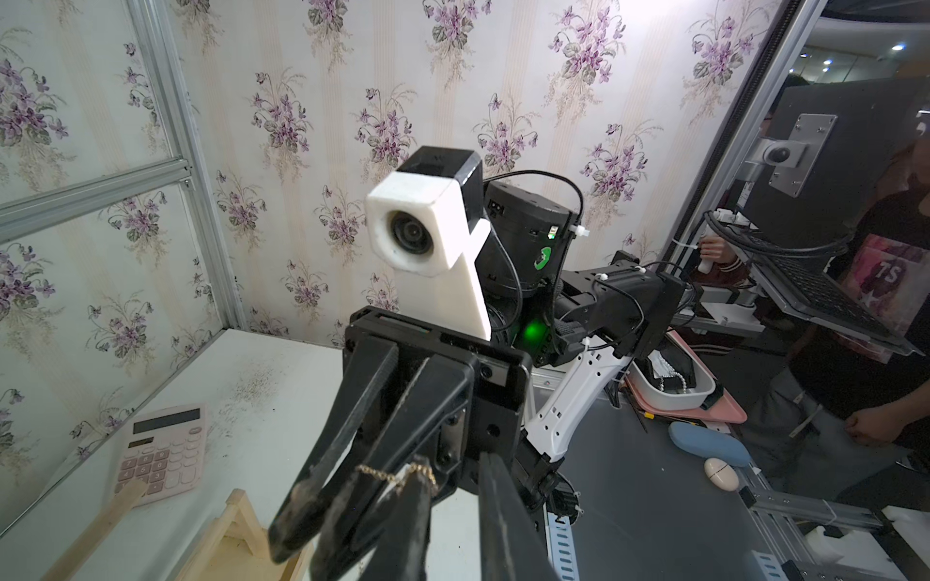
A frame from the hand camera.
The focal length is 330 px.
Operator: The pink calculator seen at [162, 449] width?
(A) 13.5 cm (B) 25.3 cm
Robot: (A) 13.5 cm
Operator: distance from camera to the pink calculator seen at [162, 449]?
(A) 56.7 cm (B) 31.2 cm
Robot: (A) 56.7 cm
